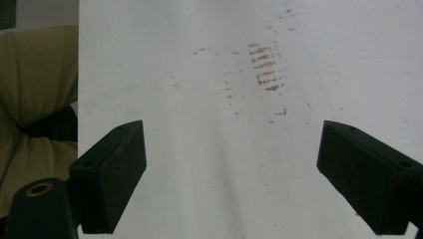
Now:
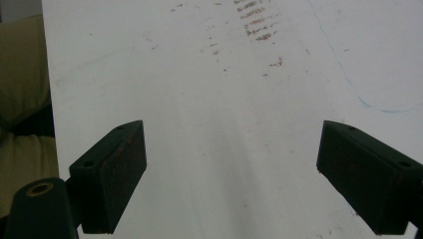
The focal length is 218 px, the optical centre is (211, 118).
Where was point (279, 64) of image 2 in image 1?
[284, 114]
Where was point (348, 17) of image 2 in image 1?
[346, 79]
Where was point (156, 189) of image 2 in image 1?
[165, 214]
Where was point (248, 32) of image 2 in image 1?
[260, 81]
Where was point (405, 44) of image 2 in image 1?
[391, 110]
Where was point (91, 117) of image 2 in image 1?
hidden
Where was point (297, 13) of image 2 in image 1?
[303, 70]
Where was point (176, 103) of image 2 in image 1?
[190, 137]
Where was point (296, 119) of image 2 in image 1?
[293, 165]
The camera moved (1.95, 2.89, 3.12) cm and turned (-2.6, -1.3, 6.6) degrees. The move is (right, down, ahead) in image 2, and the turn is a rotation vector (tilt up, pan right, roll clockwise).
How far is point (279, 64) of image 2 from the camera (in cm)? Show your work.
Same point in image 1: (284, 114)
Lens distortion: small
Without the rotation = (284, 114) rotated by (2.6, 1.3, -6.6) degrees = (288, 95)
Parallax in y = 95 - 64 = 31 px
Pixels from centre = 95 - 118 = -23 px
Depth = (focal length * move down - pixels from centre * move ahead) / parallax = (218 * 2.89 - (-23) * 3.12) / 31 = (630.02 - (-71.76)) / 31 = 701.78 / 31 = 22.6 cm
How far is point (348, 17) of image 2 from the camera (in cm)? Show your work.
Same point in image 1: (346, 79)
Lens distortion: small
Without the rotation = (346, 79) rotated by (2.6, 1.3, -6.6) degrees = (348, 52)
Parallax in y = 52 - 17 = 35 px
Pixels from centre = 52 - 118 = -66 px
Depth = (focal length * move down - pixels from centre * move ahead) / parallax = (218 * 2.89 - (-66) * 3.12) / 35 = (630.02 - (-205.92)) / 35 = 835.94 / 35 = 23.9 cm
